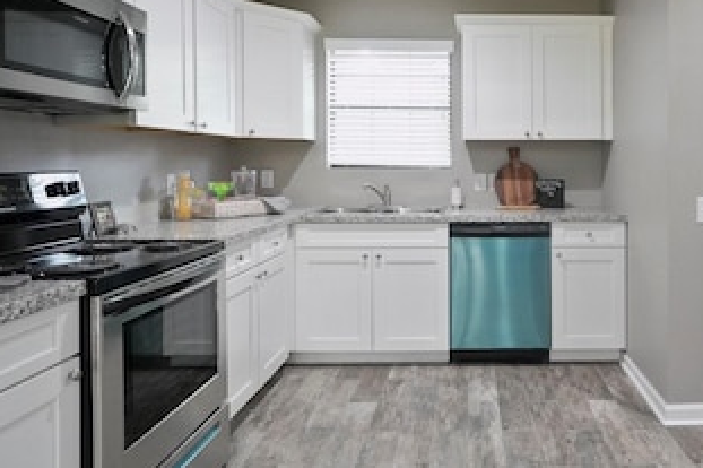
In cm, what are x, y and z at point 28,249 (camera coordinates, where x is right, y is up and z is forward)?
(-112, -3, 239)

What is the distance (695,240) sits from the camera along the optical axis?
241 cm

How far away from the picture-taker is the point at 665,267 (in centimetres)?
248

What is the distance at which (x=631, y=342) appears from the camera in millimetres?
3141

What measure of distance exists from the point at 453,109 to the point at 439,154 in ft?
1.16

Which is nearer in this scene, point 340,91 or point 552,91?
point 552,91

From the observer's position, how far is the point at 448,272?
351 centimetres

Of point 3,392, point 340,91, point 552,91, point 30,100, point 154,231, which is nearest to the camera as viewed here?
point 3,392

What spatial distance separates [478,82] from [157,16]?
1947 millimetres

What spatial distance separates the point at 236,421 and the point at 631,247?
2.35 metres

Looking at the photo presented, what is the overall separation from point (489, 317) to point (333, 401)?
1.04m

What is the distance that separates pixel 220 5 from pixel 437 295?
85.2 inches

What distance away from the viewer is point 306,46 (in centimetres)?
388

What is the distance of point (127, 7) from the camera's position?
2427 mm

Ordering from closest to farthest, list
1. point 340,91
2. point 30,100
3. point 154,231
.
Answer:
1. point 30,100
2. point 154,231
3. point 340,91

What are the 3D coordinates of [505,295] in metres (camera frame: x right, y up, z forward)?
(0.99, -0.38, 3.43)

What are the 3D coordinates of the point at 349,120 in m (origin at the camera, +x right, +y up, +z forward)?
(0.02, 0.86, 4.17)

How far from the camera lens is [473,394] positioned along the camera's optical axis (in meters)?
3.11

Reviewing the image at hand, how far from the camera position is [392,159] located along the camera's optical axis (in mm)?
4144

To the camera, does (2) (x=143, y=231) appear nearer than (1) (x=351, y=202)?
Yes

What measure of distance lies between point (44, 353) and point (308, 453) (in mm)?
1317

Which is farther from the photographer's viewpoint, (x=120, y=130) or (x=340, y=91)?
(x=340, y=91)

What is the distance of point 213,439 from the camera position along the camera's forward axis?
251 centimetres
